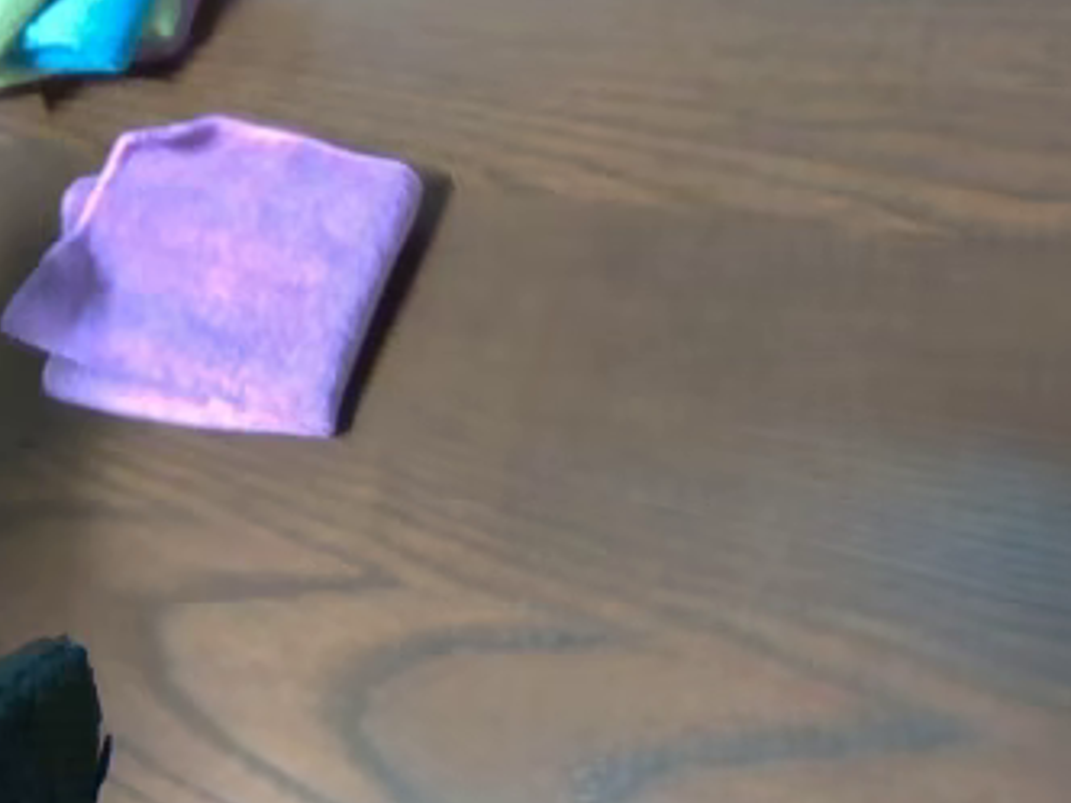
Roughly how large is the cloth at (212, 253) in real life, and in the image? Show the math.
Real size ≈ 13.3 cm
Edges: (165, 422), (249, 124)
Size in the image = √((249 - 165)² + (422 - 124)²) = 310 px
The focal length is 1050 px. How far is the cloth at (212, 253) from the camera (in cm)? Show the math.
Depth = focal length · real size / size in the image = 1050 · 13.3 / 310 = 45.0 cm
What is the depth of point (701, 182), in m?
0.441
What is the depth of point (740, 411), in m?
0.377
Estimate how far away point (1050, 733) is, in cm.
29.5
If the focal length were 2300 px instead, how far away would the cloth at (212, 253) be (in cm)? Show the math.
Depth = focal length · real size / size in the image = 2300 · 13.3 / 310 = 98.7 cm
